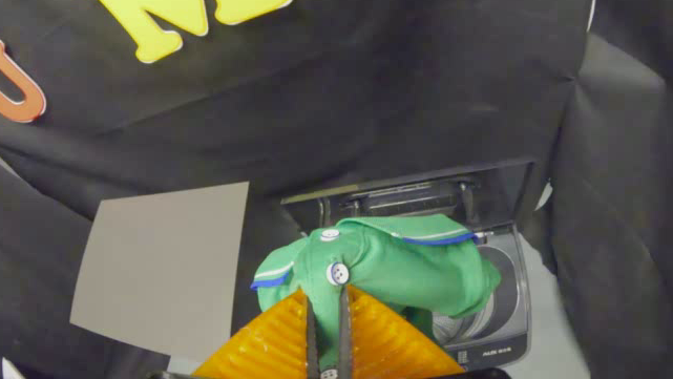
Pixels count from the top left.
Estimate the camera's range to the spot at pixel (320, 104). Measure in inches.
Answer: about 32.1 in
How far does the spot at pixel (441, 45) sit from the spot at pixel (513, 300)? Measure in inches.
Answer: about 24.6 in
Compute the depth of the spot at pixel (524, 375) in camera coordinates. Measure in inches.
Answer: about 33.6 in
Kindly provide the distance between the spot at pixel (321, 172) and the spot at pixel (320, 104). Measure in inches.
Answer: about 14.4 in
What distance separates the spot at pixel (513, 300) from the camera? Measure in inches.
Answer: about 19.9 in
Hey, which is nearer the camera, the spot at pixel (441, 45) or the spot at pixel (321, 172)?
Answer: the spot at pixel (441, 45)
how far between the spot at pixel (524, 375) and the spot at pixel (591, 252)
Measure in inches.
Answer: about 21.6 in
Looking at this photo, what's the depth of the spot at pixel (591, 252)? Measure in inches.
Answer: about 29.8 in
